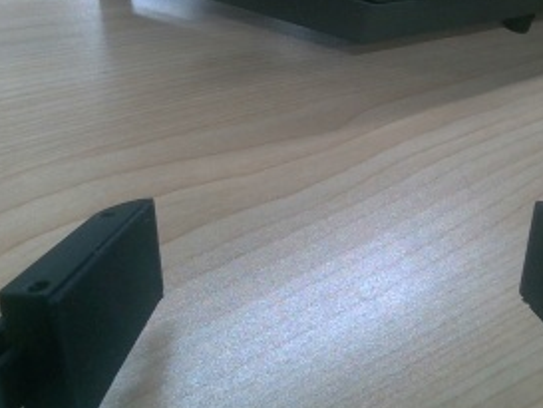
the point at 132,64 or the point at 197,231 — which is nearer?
the point at 197,231

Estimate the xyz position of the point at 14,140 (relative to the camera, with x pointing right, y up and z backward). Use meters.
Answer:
(-0.082, 0.021, -0.144)

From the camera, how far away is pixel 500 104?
181mm

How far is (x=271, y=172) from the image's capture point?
14.3cm

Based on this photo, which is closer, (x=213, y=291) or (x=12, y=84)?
(x=213, y=291)

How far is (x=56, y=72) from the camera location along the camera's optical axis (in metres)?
0.170

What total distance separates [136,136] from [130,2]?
101mm

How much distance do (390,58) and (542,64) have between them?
83 millimetres

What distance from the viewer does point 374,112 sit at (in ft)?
0.553

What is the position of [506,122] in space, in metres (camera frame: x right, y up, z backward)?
(0.098, 0.034, -0.173)

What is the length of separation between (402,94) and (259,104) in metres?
0.062

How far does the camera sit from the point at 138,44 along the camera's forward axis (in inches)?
7.36

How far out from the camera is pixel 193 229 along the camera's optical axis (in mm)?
127

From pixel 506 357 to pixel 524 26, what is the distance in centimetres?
20.8

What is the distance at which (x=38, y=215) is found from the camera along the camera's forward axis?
0.128 meters

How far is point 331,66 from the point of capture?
0.188m

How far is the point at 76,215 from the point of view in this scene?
0.129 m

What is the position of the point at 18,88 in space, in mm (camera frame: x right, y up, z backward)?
(-91, 42, -162)

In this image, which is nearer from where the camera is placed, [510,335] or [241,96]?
[510,335]

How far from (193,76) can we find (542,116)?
0.149m

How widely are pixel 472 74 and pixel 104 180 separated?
166 millimetres
